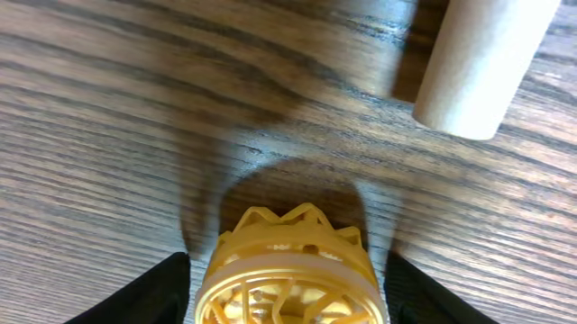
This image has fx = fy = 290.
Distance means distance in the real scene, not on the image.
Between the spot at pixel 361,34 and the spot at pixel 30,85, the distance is 8.3 cm.
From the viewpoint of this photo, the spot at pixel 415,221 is 8.7 cm away.
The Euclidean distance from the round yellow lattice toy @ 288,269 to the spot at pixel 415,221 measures 4.4 cm.
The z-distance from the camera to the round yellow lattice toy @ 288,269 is 6.6 cm.
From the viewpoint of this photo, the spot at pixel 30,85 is 7.4 cm away.
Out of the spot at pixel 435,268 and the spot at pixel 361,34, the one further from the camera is the spot at pixel 435,268.
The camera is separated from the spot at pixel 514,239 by 8.9 cm.
